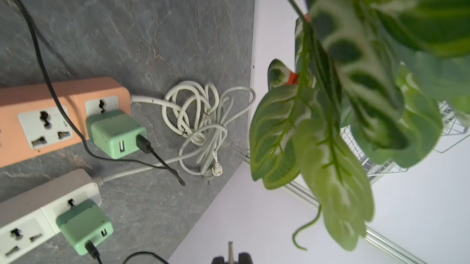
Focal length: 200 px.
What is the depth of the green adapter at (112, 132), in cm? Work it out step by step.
Physical size ≈ 4.4 cm
Edges: (100, 148), (128, 114)
Size in the image = √((128 - 100)² + (148 - 114)²) = 44 px
Depth = focal length × physical size / size in the image = 200 × 4.4 / 44 = 20.0 cm
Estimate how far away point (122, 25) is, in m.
0.216
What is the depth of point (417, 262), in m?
0.658
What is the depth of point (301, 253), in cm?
71.9
